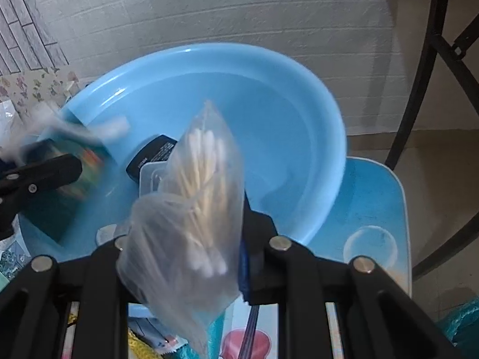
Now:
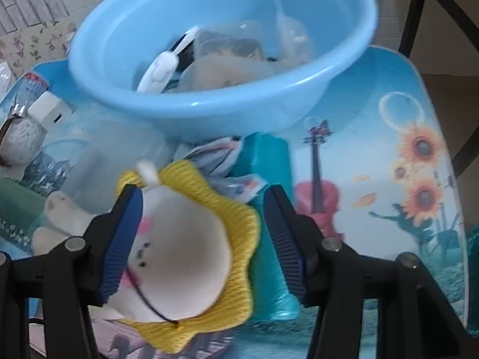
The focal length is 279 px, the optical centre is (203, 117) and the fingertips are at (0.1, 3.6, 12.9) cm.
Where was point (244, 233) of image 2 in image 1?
out of view
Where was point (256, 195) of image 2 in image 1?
[175, 351]
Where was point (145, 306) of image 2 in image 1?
out of view
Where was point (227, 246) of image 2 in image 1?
out of view
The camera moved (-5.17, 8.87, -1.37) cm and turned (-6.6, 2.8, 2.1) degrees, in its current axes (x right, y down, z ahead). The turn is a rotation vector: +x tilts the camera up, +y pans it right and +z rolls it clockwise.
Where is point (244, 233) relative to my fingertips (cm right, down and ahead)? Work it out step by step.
In image 1: out of view, so can't triangulate
Depth ≈ 14.1 cm
Right of the camera ≈ 2.2 cm
Down from the camera ≈ 6.3 cm
From the fingertips = (right, down, depth) - fingertips = (2.2, 6.3, 14.1) - (0.1, 3.6, 12.9) = (2.1, 2.7, 1.2) cm
Between the fingers? no
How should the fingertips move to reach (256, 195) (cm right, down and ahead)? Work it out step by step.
In image 1: (175, 351)
Lens distortion: too large to triangulate
Depth ≈ 16.4 cm
Right of the camera ≈ 3.3 cm
Down from the camera ≈ 4.8 cm
From the fingertips = (right, down, depth) - fingertips = (3.3, 4.8, 16.4) - (0.1, 3.6, 12.9) = (3.2, 1.2, 3.5) cm
Between the fingers? no
